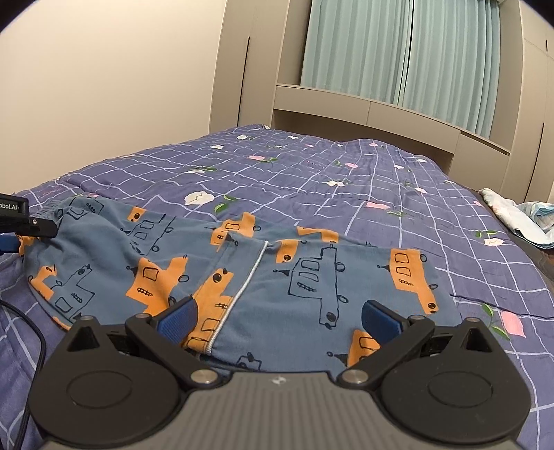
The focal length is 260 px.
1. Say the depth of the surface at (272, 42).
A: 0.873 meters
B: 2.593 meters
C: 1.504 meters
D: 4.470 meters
C
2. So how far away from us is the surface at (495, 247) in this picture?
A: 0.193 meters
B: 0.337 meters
B
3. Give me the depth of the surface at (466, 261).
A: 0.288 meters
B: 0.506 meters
A
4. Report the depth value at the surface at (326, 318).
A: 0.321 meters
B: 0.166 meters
B
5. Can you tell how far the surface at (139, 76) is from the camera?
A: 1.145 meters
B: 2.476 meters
A
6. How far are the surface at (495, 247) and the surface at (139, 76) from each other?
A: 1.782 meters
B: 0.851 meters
A
